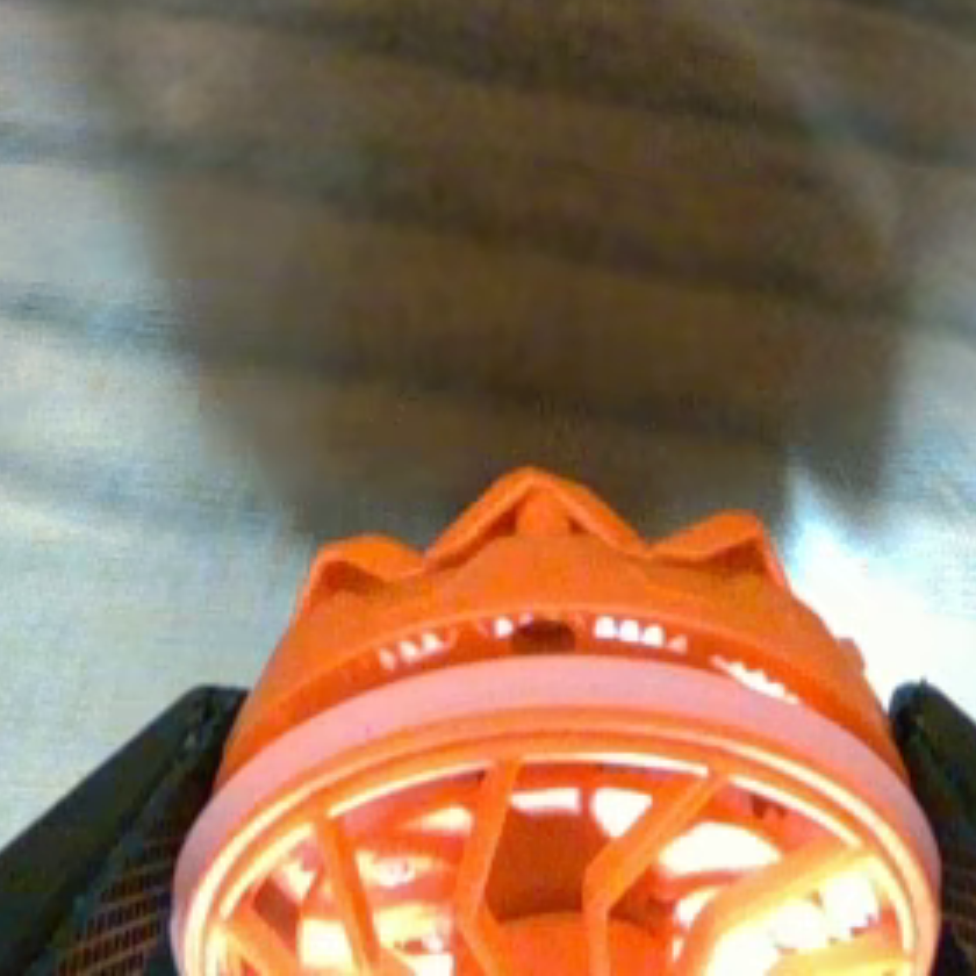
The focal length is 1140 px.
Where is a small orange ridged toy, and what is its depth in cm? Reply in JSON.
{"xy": [559, 782], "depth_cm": 6.5}
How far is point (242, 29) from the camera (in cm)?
7.9
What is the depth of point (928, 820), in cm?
7.0
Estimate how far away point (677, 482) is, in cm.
10.1
